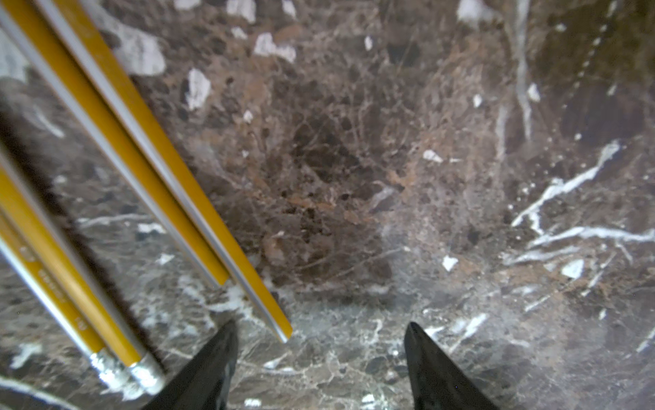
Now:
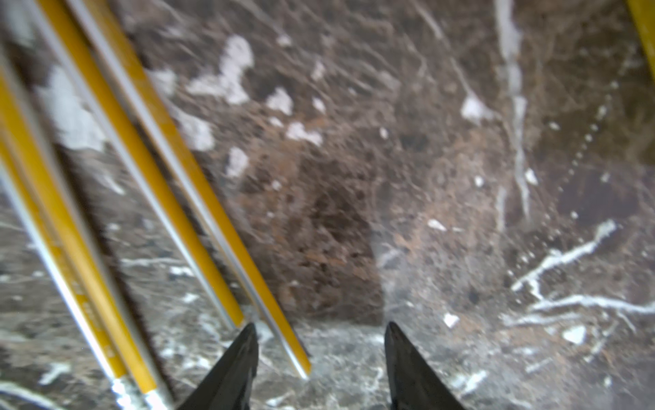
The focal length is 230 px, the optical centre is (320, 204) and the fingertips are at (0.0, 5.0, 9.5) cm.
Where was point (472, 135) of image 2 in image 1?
[470, 42]
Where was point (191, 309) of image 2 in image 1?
[169, 271]
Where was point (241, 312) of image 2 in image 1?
[223, 271]
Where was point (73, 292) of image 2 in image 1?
[24, 260]
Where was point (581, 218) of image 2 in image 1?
[584, 140]
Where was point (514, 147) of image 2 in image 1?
[516, 56]
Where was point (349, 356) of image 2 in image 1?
[345, 310]
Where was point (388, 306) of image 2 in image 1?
[384, 252]
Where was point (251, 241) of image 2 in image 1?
[226, 188]
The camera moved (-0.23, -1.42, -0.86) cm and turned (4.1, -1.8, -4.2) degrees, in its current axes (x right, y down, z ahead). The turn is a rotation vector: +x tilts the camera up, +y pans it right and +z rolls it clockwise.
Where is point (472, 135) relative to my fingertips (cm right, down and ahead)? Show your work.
In image 1: (470, 42)
Lens distortion: small
Without the rotation = (470, 42) rotated by (-4.1, 1.8, 4.2) degrees = (484, 74)
Disparity in y = 74 − 135 = -61 px
Pixels from centre = 74 − 204 = -130 px
Depth = (focal length × move down − pixels from centre × move ahead) / disparity = (230 × (-1.42) − (-130) × (-0.86)) / (-61) = (-326.6 − 111.8) / (-61) = -438.4 / (-61) = 7.2 cm
Right of the camera = (x − centre x) × depth / focal length = (472 − 320) × 7.2 / 230 = 4.8 cm
Down from the camera = (y − centre y) × depth / focal length = (135 − 204) × 7.2 / 230 = -2.2 cm
Offset = (right, down, depth) − fingertips = (4.8, -2.2, 7.2) − (0.0, 5.0, 9.5) = (4.8, -7.2, -2.3) cm
Is that point where the fingertips would close? no
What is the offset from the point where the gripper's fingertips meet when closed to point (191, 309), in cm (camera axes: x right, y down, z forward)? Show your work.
In image 1: (169, 271)
Lens distortion: small, but non-square pixels can throw off triangulation
Estimated depth ≈ 9.0 cm
Right of the camera ≈ -5.0 cm
Down from the camera ≈ 3.8 cm
Offset = (right, down, depth) − fingertips = (-5.0, 3.8, 9.0) − (0.0, 5.0, 9.5) = (-5.0, -1.2, -0.5) cm
Is that point where the fingertips would close? no
